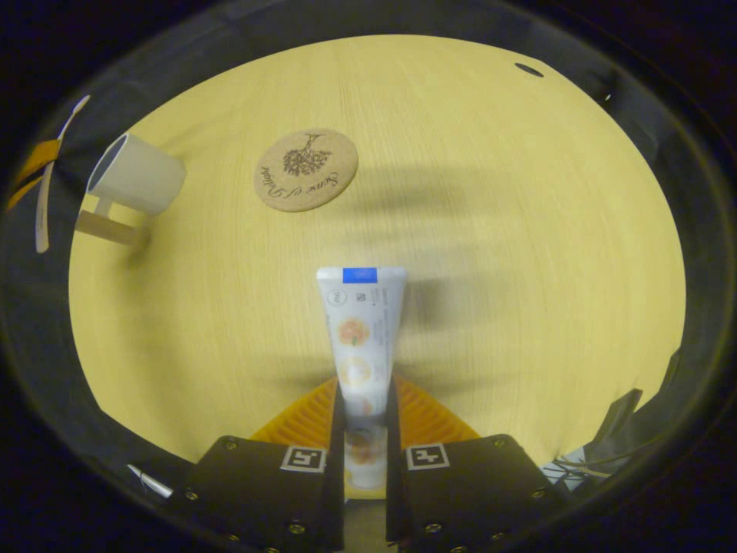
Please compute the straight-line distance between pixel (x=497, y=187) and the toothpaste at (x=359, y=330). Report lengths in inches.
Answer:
6.4 inches
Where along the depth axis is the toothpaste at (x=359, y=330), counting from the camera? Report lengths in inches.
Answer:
4.0 inches
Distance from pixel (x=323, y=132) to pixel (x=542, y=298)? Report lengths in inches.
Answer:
9.5 inches
